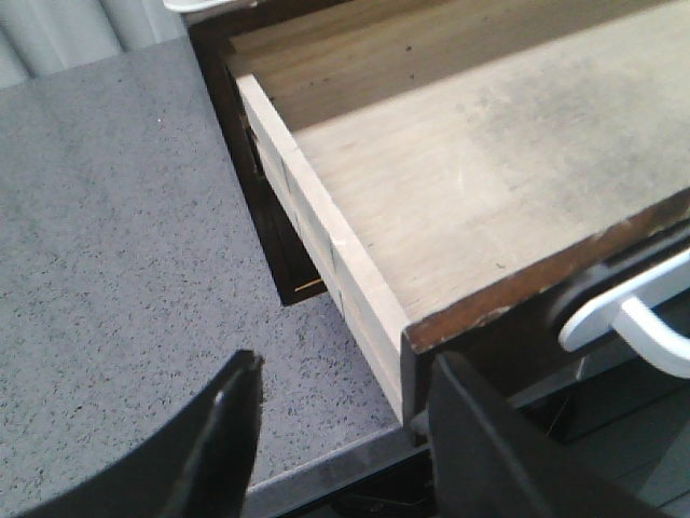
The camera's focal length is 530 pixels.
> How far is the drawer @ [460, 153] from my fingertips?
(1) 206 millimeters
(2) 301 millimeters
1
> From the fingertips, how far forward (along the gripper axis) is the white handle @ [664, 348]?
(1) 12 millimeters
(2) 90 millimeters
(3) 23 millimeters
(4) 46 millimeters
4
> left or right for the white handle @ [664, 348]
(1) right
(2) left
1
